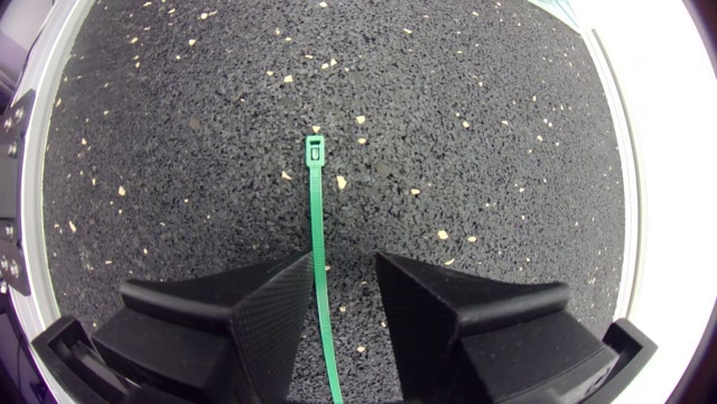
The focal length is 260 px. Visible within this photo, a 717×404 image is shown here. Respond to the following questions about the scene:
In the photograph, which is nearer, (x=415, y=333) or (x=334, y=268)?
(x=415, y=333)

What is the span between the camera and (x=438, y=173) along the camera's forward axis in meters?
0.128

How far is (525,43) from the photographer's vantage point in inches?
6.07

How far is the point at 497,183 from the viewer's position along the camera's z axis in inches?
5.27

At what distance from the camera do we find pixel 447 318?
4.2cm

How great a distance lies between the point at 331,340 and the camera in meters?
0.111

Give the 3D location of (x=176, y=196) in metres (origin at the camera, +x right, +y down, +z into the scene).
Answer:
(-0.085, 0.004, 0.106)

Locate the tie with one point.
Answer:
(317, 213)

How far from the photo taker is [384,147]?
124mm

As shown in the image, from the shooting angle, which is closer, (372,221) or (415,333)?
(415,333)

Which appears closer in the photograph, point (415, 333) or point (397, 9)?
point (415, 333)

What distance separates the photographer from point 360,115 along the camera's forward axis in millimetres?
123

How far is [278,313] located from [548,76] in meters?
0.253

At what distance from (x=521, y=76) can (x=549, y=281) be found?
0.513ft

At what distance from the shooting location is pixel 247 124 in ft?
0.375

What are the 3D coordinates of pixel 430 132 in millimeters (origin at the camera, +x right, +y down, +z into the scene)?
(44, -30, 129)

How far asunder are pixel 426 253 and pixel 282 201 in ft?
0.247

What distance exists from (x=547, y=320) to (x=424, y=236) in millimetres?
88
